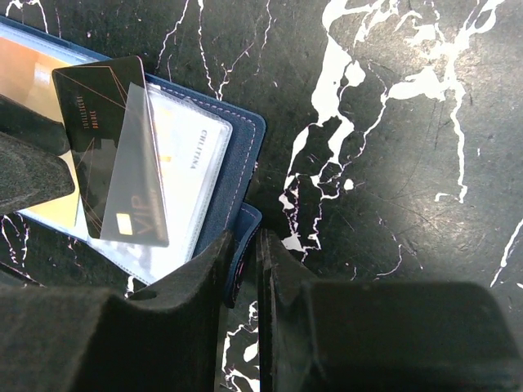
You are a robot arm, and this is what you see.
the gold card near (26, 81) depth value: 15 cm.
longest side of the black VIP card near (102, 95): 8 cm.
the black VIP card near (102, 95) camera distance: 14 cm.
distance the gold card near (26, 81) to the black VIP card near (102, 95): 5 cm.
